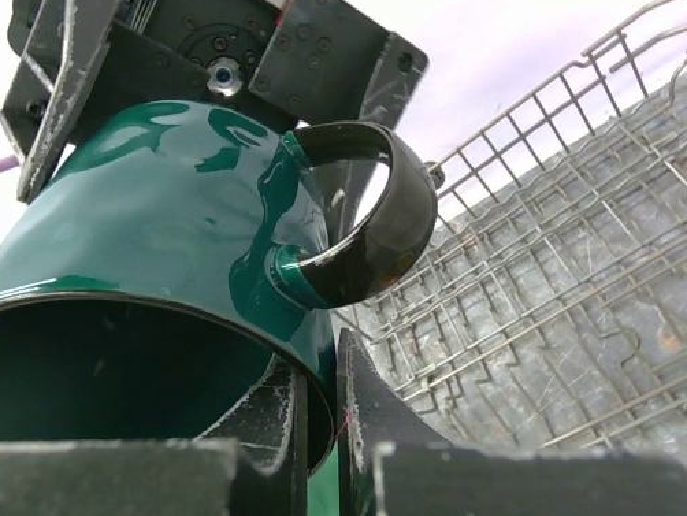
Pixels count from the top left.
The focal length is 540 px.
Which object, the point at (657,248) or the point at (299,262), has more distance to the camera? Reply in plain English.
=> The farther one is the point at (657,248).
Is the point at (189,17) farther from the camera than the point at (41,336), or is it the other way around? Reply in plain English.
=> The point at (189,17) lies farther out.
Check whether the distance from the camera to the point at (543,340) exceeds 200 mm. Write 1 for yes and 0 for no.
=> 1
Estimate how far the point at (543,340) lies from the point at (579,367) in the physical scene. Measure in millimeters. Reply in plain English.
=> It's about 41 mm.
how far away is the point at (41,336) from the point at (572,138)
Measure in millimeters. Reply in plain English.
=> I get 570 mm.
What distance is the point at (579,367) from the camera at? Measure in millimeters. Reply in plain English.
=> 432 mm or so.
